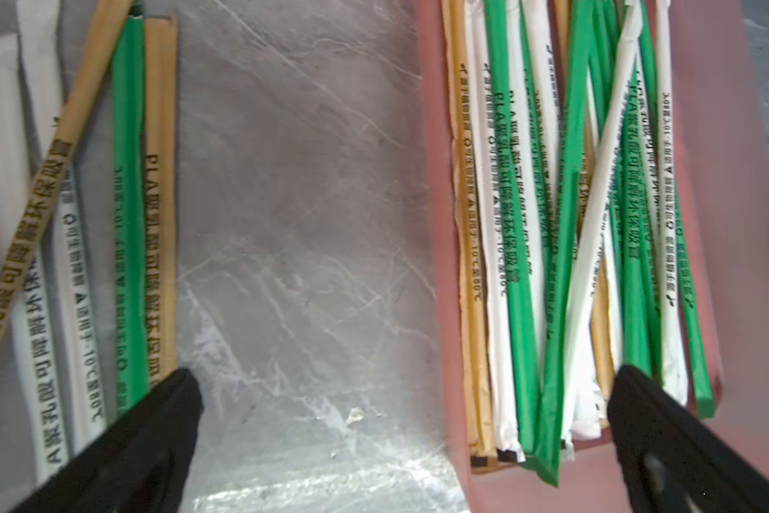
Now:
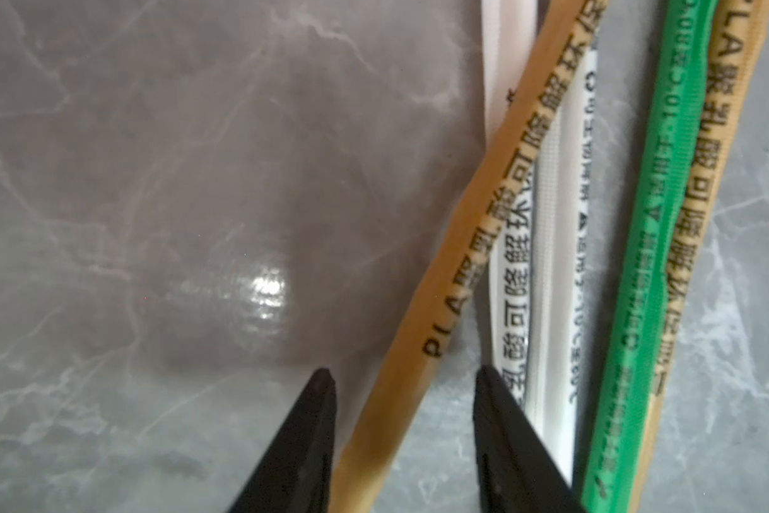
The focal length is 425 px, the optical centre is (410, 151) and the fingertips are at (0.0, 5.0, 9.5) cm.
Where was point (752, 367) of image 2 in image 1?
[238, 364]
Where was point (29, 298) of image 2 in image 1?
out of view
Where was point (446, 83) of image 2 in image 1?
out of view
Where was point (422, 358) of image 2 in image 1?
out of view
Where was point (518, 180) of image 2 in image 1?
[9, 282]
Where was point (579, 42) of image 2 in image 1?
[37, 202]
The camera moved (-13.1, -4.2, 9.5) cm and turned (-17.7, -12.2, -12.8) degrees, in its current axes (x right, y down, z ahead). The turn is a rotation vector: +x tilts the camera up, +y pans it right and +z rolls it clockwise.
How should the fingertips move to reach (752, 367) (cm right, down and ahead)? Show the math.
Same point in image 1: (238, 364)
Lens distortion: small
Corrected for the turn = (238, 364) rotated by (17.7, 12.2, 12.8) degrees = (323, 184)
Shift in x = 323 - 752 = -429 px
Pixels from centre = 323 - 410 = -87 px
Depth = (focal length × move right - pixels from centre × move ahead) / shift = (425 × (-13.1) - (-87) × 9.5) / (-429) = (-5567.5 - (-826.5)) / (-429) = -4741 / (-429) = 11.1 cm
Right of the camera ≈ 9.0 cm
Down from the camera ≈ 5.3 cm
From the fingertips = (right, down, depth) - fingertips = (9.0, 5.3, 11.1) - (0.0, 5.0, 9.5) = (9.0, 0.3, 1.6) cm
Between the fingers? no
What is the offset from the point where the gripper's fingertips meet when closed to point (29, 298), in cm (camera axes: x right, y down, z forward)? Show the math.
Same point in image 1: out of view, so can't triangulate
Depth by eye ≈ 9.9 cm
Right of the camera ≈ -8.9 cm
Down from the camera ≈ 3.2 cm
From the fingertips = (right, down, depth) - fingertips = (-8.9, 3.2, 9.9) - (0.0, 5.0, 9.5) = (-8.9, -1.8, 0.4) cm
Between the fingers? no
